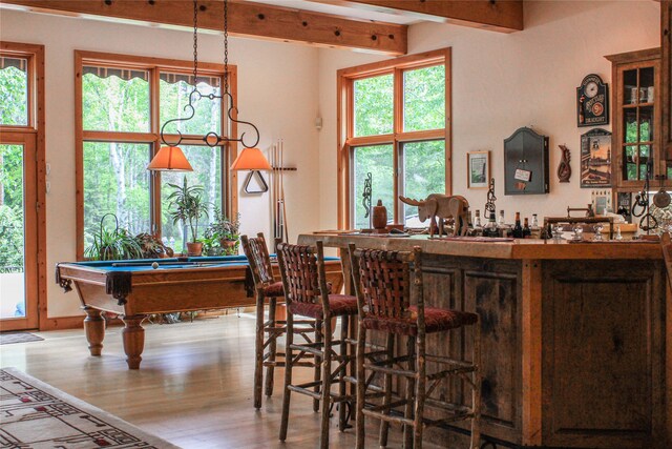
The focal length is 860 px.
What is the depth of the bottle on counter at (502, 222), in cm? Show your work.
Endpoints: (499, 210), (508, 236)
Real size ≈ 16.4 cm
Apparent size = √((508 - 499)² + (236 - 210)²) = 28 px
Depth = focal length · real size / apparent size = 860 · 16.4 / 28 = 503.7 cm
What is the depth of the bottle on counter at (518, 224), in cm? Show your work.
Endpoints: (516, 212), (518, 238)
Real size ≈ 15.7 cm
Apparent size = √((518 - 516)² + (238 - 212)²) = 26 px
Depth = focal length · real size / apparent size = 860 · 15.7 / 26 = 519.3 cm
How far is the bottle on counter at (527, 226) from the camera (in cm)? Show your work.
Endpoints: (526, 217), (526, 238)
Real size ≈ 12.9 cm
Apparent size = 238 - 217 = 21 px
Depth = focal length · real size / apparent size = 860 · 12.9 / 21 = 528.3 cm
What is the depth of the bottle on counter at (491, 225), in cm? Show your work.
Endpoints: (491, 210), (491, 237)
Real size ≈ 15.4 cm
Apparent size = 237 - 210 = 27 px
Depth = focal length · real size / apparent size = 860 · 15.4 / 27 = 490.5 cm
